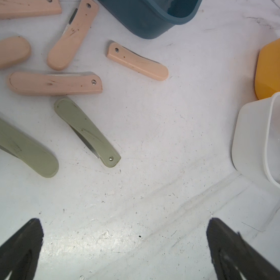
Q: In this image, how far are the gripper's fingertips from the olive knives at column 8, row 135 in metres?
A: approx. 0.135 m
